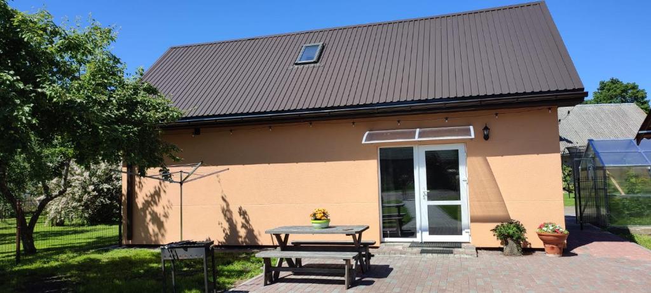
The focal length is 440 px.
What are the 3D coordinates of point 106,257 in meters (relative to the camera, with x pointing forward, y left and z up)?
(9.65, 4.81, -2.45)

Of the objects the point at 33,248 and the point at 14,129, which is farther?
the point at 33,248

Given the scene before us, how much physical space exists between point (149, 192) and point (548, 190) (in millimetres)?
9305

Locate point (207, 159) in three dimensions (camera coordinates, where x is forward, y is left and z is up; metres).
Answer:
(10.87, 2.92, -0.33)

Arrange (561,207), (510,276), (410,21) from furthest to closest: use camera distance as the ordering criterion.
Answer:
(410,21) > (561,207) > (510,276)

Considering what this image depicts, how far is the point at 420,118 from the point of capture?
9.55 metres

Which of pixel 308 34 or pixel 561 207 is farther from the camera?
pixel 308 34

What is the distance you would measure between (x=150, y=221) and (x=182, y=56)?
6.21 metres

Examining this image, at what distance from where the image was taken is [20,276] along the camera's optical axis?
26.0ft

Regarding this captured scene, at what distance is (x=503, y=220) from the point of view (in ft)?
29.4

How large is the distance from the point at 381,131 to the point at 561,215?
395 centimetres

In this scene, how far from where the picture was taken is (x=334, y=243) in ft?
24.9

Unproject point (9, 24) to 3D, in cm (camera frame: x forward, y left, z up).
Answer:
(614, 442, 171)

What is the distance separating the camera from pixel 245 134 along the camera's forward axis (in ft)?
35.1

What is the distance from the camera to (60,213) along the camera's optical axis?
17.7m

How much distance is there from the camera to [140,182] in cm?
1126

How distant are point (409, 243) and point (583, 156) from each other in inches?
279

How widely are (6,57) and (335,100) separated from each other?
20.2ft

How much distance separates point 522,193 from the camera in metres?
8.90

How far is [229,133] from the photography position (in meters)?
10.8

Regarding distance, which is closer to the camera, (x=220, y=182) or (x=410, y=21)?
(x=220, y=182)

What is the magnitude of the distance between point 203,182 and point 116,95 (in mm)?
3622

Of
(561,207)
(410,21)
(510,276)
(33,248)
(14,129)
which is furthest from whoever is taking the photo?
(410,21)
